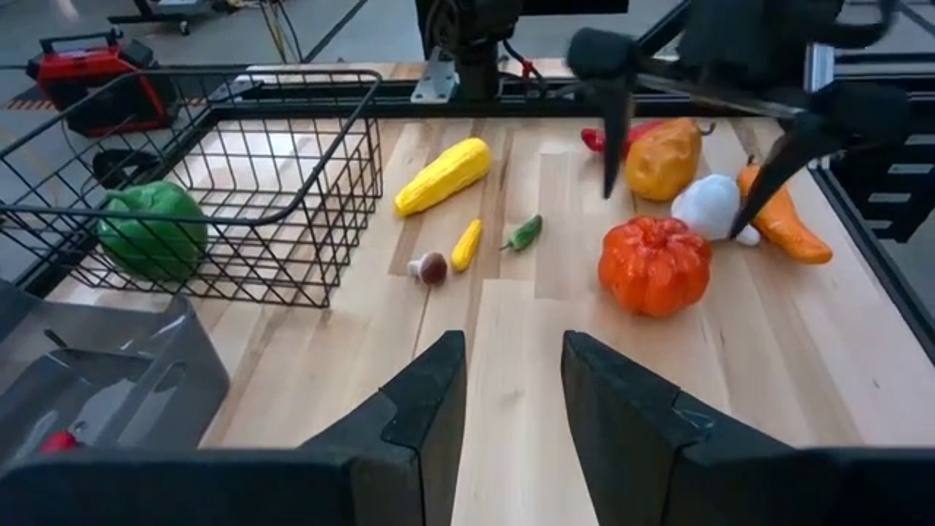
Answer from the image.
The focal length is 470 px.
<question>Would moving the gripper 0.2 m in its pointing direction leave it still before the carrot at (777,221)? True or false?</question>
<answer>true</answer>
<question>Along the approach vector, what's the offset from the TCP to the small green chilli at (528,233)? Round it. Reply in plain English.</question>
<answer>0.32 m in the pointing direction.</answer>
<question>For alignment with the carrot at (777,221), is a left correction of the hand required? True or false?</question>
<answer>false</answer>
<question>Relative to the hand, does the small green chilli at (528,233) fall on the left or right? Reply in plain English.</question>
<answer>Right, as far as I can tell.</answer>
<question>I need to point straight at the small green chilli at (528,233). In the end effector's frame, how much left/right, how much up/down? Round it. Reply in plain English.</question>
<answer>Move the gripper 0.04 m to the right and 0.06 m down.</answer>
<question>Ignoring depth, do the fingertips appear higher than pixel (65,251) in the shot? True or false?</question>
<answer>False.</answer>
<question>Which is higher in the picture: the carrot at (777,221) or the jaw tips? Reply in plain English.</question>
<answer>The carrot at (777,221) is higher in the picture.</answer>
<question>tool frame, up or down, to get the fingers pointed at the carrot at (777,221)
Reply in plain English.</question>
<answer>To aim directly at the carrot at (777,221), the end effector must shift, in its own frame, down.</answer>
